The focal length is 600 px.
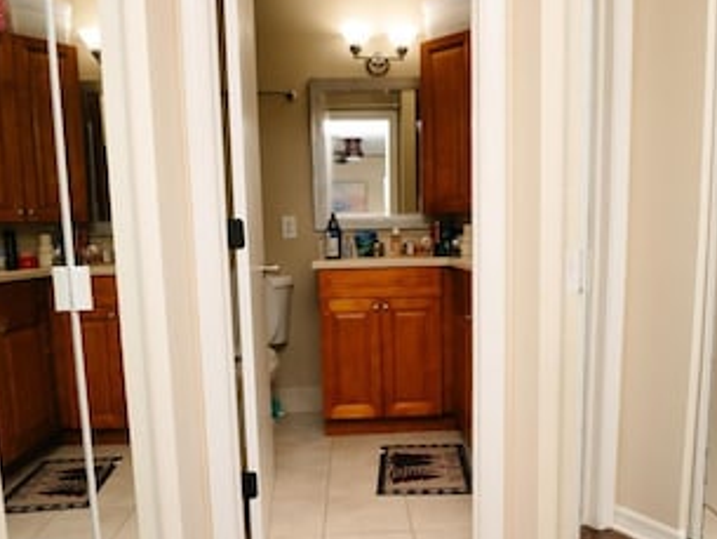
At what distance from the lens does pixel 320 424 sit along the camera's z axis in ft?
11.7

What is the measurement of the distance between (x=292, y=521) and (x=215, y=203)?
1286mm

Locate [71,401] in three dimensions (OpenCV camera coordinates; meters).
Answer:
(-0.53, 0.25, 1.12)

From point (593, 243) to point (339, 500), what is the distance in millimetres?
1677

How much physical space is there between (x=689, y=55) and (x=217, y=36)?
1304mm

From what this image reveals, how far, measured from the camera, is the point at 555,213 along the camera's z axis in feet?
4.71

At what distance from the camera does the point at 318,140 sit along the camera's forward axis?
3834 millimetres

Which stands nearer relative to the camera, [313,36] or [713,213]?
[713,213]

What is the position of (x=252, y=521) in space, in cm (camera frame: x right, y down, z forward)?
(-34, 84, 194)

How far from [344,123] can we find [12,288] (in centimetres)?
306

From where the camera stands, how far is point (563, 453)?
143cm

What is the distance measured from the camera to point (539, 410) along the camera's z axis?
149 cm

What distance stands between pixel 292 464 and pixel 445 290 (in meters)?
1.20

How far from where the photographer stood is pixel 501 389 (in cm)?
176

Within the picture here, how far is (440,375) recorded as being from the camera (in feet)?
10.7

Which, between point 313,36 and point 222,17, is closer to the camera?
point 222,17

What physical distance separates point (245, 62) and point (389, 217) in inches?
72.6

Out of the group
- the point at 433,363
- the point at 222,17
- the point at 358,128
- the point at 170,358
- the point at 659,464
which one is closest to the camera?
the point at 659,464

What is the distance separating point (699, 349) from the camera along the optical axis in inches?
37.2

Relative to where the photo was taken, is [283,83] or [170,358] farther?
[283,83]

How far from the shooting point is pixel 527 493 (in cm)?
158

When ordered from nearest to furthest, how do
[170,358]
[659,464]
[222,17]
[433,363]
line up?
[659,464] < [170,358] < [222,17] < [433,363]

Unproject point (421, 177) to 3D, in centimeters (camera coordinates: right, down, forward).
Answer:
(41, -55, 381)
